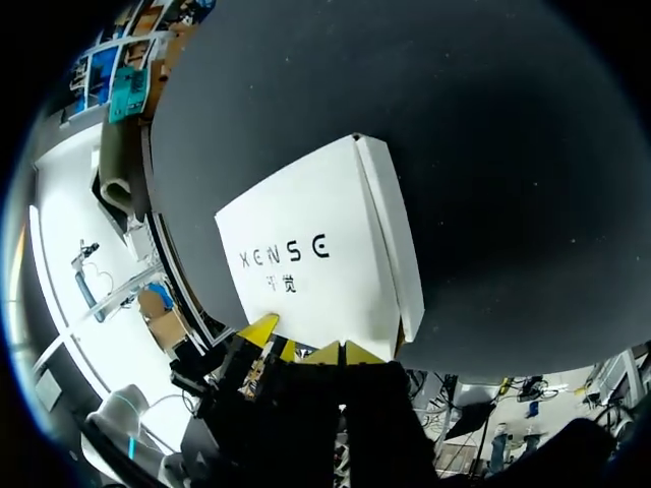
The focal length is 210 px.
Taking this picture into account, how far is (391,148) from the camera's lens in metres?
0.133

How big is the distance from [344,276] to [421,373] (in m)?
1.135

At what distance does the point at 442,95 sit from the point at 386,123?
4.8 centimetres

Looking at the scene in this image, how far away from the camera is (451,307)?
0.158 metres

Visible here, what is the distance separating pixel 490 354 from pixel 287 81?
322 millimetres

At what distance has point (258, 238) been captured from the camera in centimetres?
18.0

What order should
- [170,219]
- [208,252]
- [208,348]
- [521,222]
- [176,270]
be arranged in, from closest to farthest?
[521,222], [208,252], [170,219], [176,270], [208,348]

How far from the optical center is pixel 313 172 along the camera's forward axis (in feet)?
0.420

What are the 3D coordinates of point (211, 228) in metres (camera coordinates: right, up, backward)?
(-0.224, 0.055, -0.322)

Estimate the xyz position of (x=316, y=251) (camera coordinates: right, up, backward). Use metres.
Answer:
(-0.015, 0.005, -0.146)

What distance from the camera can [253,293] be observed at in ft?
0.706

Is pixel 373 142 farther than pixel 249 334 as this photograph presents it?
No

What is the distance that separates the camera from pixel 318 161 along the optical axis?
0.124 metres

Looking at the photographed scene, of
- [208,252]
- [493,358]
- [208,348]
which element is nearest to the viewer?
[493,358]

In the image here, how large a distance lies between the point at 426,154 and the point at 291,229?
0.110 metres

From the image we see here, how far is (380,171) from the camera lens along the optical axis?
0.118 meters

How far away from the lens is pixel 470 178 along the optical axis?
11.3cm

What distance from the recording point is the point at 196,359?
180.6 centimetres

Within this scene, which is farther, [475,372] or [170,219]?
[170,219]

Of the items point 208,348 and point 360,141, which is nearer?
point 360,141

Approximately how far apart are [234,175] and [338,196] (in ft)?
0.607

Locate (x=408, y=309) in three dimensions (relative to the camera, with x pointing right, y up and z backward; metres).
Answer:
(0.047, -0.034, -0.137)

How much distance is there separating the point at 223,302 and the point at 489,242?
491 mm
